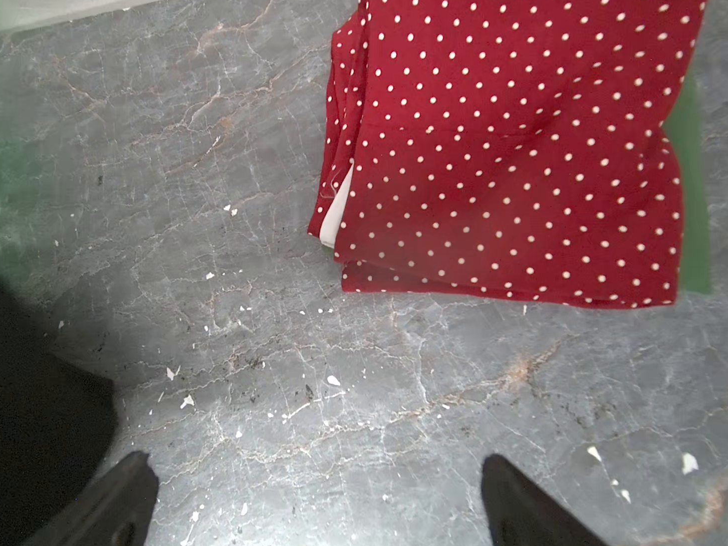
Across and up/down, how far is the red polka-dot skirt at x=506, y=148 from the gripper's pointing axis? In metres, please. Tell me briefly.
You'd move 0.102 m to the right and 0.064 m up.

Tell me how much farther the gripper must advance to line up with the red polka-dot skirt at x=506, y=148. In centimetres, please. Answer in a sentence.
The remaining forward travel before the fingers are even with the red polka-dot skirt at x=506, y=148 is 13.6 cm.

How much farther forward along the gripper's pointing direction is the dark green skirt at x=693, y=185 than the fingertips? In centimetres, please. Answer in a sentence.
Along the tool axis, the dark green skirt at x=693, y=185 sits beyond the tool tip by 15.6 cm.

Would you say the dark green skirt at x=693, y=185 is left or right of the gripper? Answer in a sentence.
Relative to the gripper, the dark green skirt at x=693, y=185 is on the right.

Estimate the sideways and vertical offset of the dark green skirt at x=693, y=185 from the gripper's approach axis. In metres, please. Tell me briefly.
Move 0.237 m to the right and 0.041 m up.

